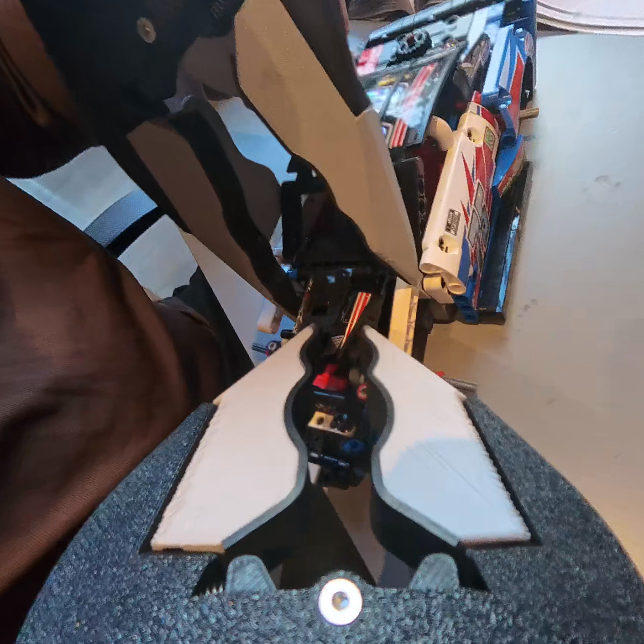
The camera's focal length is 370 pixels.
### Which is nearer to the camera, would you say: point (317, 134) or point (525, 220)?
point (317, 134)

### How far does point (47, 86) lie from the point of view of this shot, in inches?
12.3

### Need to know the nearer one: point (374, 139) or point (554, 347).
point (374, 139)

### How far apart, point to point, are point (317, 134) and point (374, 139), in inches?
0.7

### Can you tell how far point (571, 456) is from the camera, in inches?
5.2

